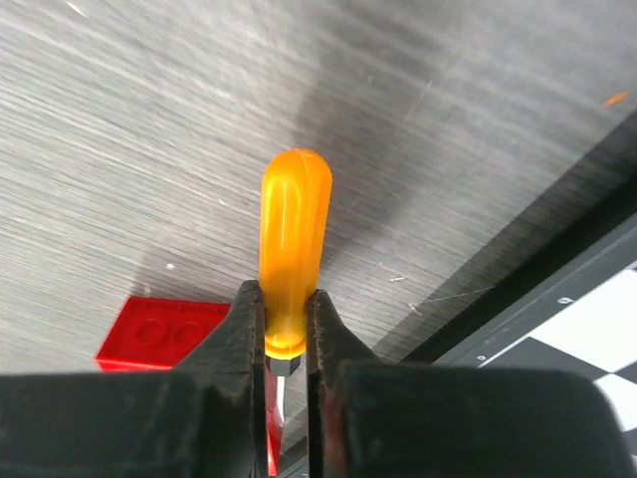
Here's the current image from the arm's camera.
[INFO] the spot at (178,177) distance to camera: 13.6 centimetres
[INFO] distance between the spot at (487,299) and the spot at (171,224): 11.4 centimetres
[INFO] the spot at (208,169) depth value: 13.3 centimetres
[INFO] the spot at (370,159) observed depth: 12.6 centimetres
